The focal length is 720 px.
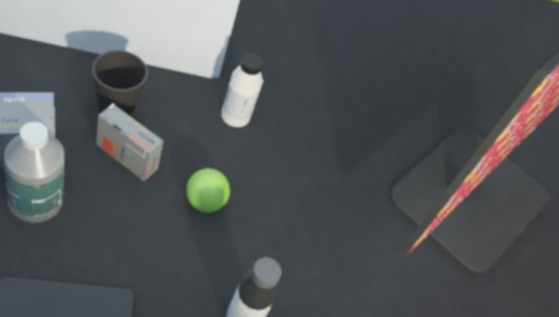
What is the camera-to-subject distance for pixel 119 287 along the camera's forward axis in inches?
34.10

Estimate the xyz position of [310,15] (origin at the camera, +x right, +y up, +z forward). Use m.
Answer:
(0.054, 0.249, 1.256)

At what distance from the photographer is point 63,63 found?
105.8 centimetres

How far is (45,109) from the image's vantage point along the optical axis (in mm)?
910

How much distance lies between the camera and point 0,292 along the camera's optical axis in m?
0.825

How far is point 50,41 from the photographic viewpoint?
1.072 metres

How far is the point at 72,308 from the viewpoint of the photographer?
2.744ft

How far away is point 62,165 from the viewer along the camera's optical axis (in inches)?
33.32

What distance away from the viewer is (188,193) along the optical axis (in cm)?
94.3

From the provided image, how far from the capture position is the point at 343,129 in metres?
1.117
